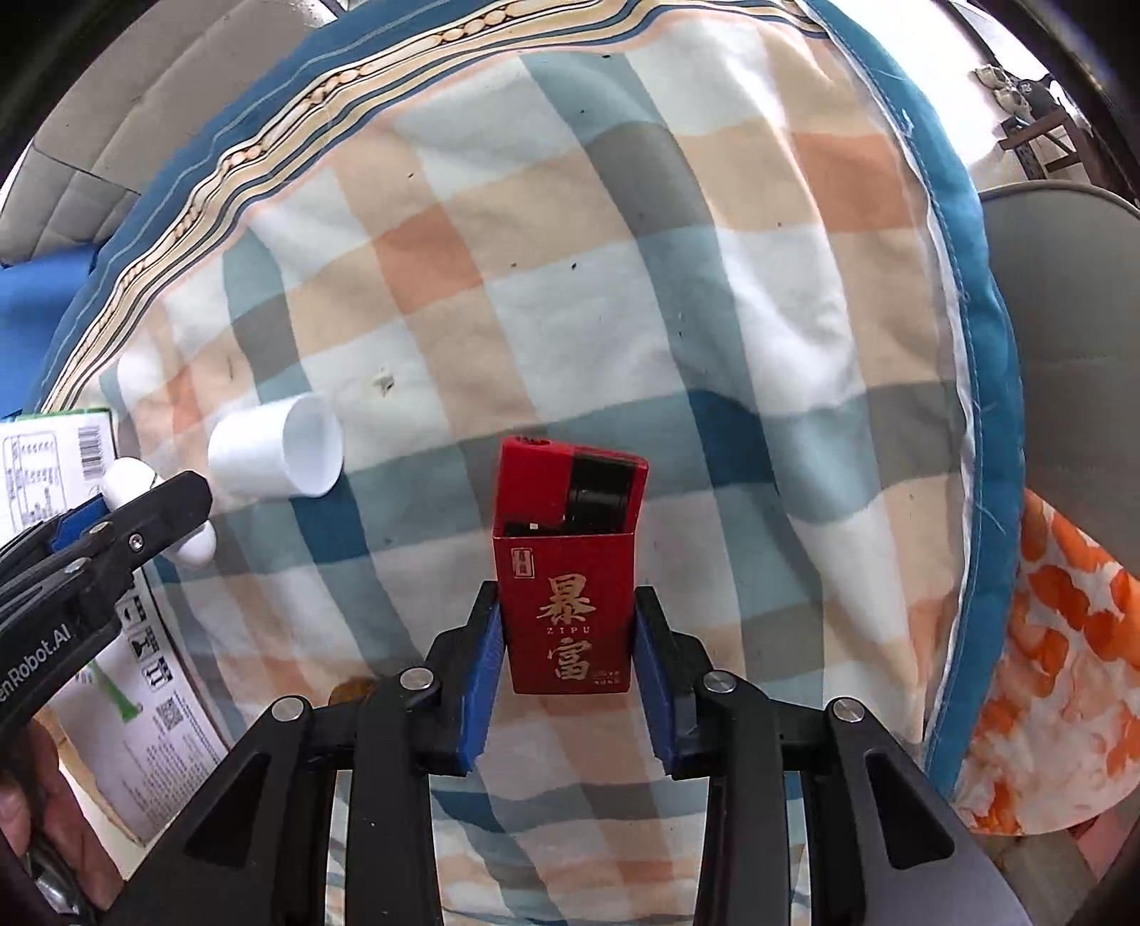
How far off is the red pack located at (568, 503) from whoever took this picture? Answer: about 10.7 cm
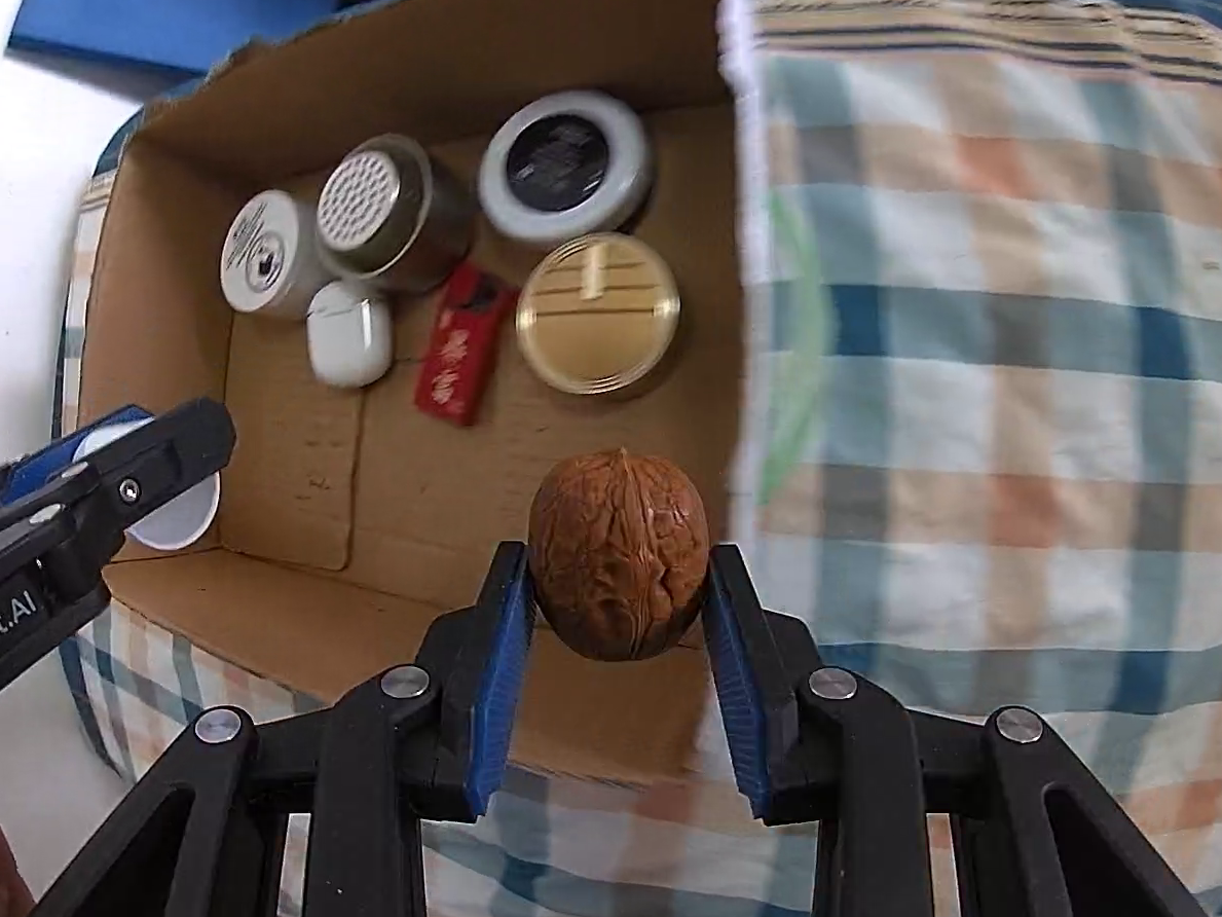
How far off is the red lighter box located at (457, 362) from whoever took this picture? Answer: about 26.9 cm
